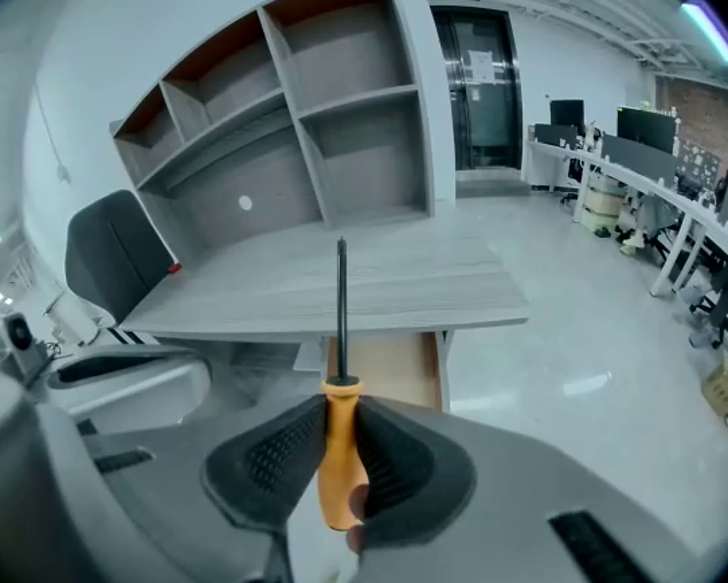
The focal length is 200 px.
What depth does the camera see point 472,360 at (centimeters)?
83.3 cm or so.
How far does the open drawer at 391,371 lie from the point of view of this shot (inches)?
Approximately 13.4 in.
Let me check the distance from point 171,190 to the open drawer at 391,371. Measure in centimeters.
Somewhere around 93.5 cm.
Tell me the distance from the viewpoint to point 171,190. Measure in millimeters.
Close to 519 mm.
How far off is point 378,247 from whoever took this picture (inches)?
15.3 in from the camera.
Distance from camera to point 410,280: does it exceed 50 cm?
nope
